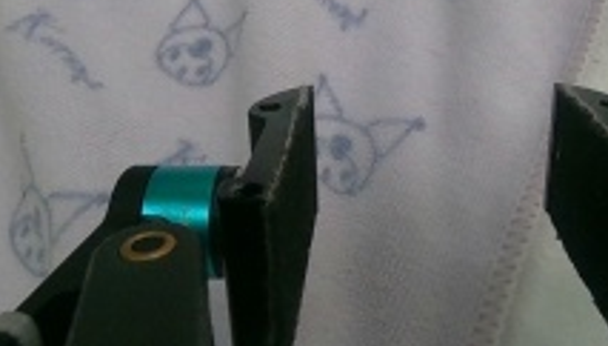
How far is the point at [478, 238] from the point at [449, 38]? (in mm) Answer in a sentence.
My estimate is 52 mm.
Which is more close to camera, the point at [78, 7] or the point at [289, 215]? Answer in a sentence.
The point at [289, 215] is closer to the camera.
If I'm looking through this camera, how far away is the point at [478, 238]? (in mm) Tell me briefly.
Looks like 123 mm.
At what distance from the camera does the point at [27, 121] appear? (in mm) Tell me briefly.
Estimated at 159 mm.
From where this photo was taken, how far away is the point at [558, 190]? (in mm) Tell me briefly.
Somewhere near 94 mm.
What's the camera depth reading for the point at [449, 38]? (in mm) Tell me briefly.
Somewhere near 147 mm.
